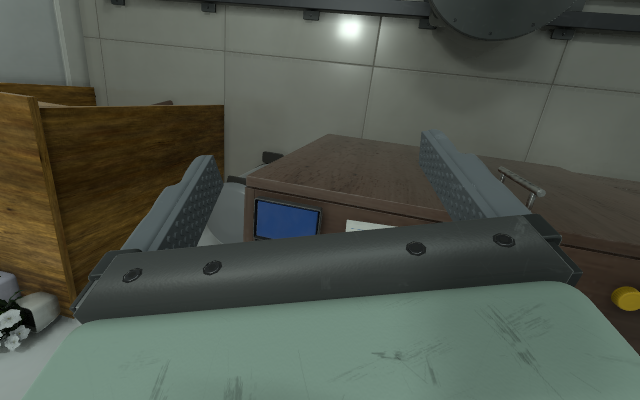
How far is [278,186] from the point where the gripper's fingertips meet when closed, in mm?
317

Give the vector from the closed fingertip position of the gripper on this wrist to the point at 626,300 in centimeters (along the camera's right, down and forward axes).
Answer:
(41.4, 15.8, 23.4)

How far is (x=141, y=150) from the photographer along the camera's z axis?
86.9cm

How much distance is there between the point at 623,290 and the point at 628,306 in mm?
22

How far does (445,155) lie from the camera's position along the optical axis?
130 mm

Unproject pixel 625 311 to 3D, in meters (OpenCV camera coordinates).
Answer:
(0.429, 0.157, 0.413)

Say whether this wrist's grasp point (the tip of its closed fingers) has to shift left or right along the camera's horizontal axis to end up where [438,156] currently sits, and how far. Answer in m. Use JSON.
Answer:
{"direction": "right", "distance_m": 0.055}

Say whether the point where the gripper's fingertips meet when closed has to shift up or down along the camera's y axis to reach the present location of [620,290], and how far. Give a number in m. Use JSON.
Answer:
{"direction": "down", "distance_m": 0.146}

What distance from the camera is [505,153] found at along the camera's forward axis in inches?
42.76

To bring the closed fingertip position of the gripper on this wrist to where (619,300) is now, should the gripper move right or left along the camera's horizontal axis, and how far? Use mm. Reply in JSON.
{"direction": "right", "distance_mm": 407}

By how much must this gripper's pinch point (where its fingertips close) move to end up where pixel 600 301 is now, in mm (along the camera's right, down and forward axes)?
(398, 166, 254)

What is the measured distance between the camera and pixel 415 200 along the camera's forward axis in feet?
1.498

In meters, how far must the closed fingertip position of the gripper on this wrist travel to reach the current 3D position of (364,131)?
1.056

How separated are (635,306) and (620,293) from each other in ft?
0.079

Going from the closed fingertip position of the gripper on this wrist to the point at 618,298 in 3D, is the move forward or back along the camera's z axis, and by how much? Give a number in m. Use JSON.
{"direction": "forward", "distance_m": 0.237}

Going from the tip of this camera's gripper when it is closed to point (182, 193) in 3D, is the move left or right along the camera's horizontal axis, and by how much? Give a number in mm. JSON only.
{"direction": "left", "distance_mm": 59}

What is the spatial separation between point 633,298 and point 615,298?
18 millimetres

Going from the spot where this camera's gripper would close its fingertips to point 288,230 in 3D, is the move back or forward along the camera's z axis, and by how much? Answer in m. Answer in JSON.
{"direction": "forward", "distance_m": 0.313}

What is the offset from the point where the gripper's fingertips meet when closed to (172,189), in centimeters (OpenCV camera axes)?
(-6.5, 1.8, -3.1)

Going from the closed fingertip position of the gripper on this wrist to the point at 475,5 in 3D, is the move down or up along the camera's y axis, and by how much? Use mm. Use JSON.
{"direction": "up", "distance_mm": 492}
